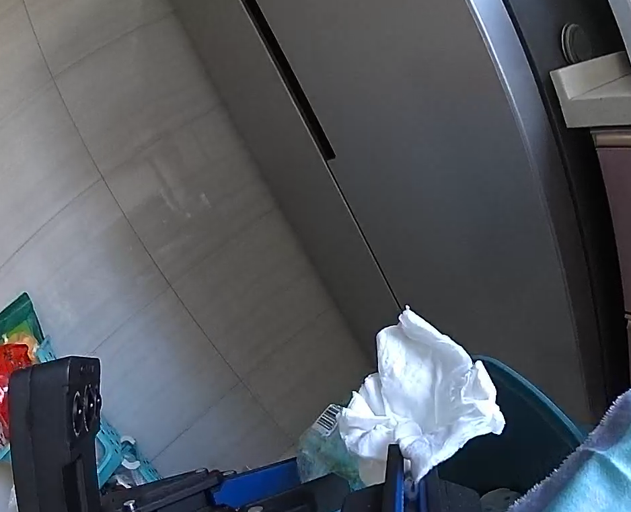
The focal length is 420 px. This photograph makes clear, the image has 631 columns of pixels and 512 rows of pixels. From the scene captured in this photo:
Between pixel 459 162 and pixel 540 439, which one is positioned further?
pixel 459 162

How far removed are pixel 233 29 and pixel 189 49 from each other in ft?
1.182

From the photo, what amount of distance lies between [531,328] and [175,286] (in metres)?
1.010

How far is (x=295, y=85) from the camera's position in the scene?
88.1 cm

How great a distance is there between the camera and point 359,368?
1.527 m

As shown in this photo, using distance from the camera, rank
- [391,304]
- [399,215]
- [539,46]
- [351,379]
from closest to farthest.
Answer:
[539,46], [399,215], [391,304], [351,379]

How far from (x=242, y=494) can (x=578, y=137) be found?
61.2 centimetres

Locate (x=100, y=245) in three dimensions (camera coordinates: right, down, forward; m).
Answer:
(-0.651, -0.067, 1.134)

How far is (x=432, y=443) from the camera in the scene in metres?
0.119

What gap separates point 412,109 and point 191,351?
99.5cm

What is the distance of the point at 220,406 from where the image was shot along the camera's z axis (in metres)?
1.308

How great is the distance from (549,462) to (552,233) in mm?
367

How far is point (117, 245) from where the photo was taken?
1.156 meters

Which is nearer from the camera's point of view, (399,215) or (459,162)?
(459,162)

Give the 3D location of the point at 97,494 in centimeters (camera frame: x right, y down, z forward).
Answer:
(-11.5, 10.4, 15.8)

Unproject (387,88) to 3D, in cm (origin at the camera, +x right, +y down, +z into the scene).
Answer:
(10.2, -28.0, 63.5)

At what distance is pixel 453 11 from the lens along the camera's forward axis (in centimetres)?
44.7

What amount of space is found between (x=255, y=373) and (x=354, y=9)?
3.725 feet

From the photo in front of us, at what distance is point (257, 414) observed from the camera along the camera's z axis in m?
1.366

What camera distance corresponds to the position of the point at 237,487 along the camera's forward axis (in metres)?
0.201

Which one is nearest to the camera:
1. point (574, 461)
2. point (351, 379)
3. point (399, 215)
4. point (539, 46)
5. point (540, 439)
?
point (574, 461)

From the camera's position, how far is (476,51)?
0.456m

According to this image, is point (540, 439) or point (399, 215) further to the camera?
point (399, 215)
